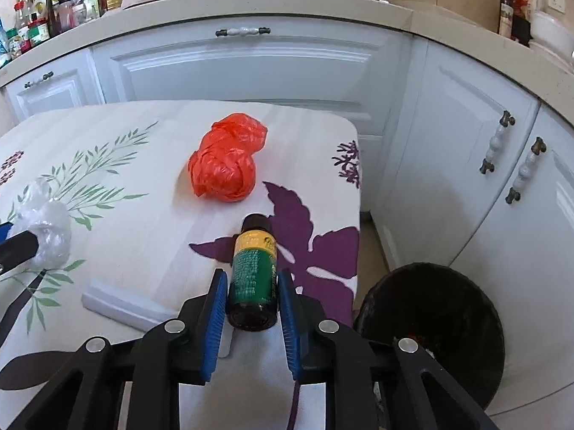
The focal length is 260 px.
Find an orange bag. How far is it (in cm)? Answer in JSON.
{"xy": [222, 169], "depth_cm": 16.7}
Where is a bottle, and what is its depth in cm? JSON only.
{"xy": [251, 307], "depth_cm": 10.7}
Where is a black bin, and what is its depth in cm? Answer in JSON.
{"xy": [434, 305], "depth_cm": 35.4}
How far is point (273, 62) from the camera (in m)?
0.530
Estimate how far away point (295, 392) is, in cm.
10.0
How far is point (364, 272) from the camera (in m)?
0.767
